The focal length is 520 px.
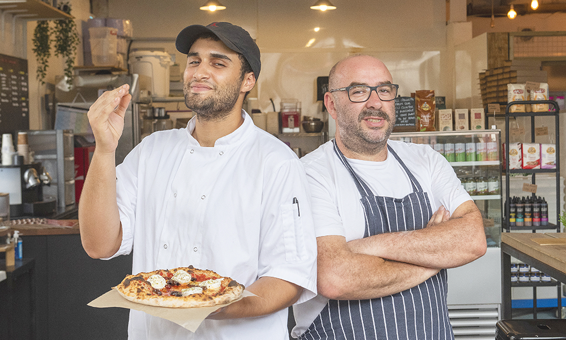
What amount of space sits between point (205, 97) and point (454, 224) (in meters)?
0.94

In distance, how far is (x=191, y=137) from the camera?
5.22 feet

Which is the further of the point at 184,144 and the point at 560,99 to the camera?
the point at 560,99

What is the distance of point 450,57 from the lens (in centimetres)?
740

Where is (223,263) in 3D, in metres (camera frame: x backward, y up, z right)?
(-1.42, -0.25, -0.16)

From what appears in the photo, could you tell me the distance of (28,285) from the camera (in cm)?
305

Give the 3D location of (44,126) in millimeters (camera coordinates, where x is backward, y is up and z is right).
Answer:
(-5121, 424, -2338)

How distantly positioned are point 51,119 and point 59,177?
129 cm

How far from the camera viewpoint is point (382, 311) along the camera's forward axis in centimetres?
168

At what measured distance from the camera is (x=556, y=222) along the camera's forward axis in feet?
16.8

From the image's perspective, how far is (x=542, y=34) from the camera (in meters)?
7.06

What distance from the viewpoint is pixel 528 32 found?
6980 millimetres

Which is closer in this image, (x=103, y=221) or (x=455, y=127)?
(x=103, y=221)

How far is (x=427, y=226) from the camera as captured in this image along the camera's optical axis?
1.87 meters

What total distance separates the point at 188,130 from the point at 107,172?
12.2 inches

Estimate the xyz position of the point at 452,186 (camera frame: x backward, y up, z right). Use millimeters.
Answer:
(-1938, -62, 629)

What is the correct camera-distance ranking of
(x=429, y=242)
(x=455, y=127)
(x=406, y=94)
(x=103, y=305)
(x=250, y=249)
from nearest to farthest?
(x=103, y=305) → (x=250, y=249) → (x=429, y=242) → (x=455, y=127) → (x=406, y=94)

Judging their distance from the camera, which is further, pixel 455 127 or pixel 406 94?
pixel 406 94

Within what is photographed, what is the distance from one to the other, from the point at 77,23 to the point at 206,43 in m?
5.18

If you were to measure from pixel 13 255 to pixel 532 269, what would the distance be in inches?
148

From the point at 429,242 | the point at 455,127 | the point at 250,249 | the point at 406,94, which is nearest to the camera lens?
the point at 250,249

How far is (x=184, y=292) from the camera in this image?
1.21 m

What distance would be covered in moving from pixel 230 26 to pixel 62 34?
406 centimetres
